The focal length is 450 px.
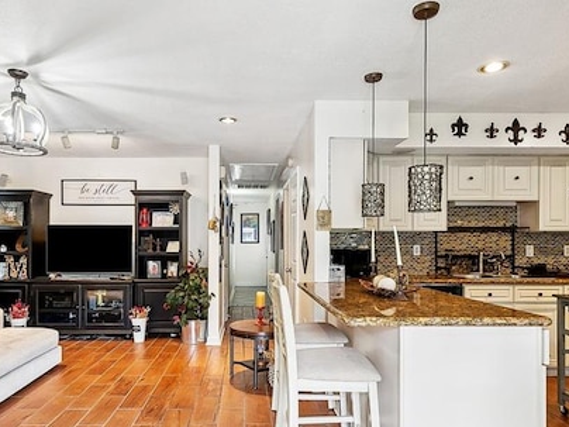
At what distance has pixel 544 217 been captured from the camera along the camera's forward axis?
4.74 metres

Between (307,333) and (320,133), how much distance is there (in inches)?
67.6

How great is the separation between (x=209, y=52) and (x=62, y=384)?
2.92 metres

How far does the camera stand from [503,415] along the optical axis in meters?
1.95

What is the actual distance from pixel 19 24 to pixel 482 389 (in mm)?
2886

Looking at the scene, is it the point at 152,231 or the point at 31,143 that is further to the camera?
the point at 152,231

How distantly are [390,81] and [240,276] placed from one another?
7973 millimetres

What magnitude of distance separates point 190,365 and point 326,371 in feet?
8.47

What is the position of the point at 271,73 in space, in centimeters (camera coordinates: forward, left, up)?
(316, 10, 95)

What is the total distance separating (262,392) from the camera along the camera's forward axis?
355 centimetres

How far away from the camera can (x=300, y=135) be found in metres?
4.74

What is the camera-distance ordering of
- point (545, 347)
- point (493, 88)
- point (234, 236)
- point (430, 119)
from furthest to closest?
point (234, 236)
point (430, 119)
point (493, 88)
point (545, 347)

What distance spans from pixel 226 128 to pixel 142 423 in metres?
2.88

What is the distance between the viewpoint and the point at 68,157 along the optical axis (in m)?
5.83

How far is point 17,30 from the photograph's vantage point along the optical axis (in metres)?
2.41

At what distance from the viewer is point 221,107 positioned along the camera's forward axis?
3.90 m

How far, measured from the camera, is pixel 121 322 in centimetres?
547

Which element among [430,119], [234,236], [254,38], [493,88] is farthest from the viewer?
[234,236]

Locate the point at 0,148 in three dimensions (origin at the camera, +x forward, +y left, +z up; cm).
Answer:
(296, 194, 44)

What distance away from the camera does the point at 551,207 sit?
4.75 metres

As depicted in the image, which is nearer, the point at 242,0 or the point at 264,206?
the point at 242,0

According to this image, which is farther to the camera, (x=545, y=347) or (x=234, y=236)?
(x=234, y=236)

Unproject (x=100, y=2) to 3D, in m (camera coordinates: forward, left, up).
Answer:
(2.18, 0.89, 1.02)
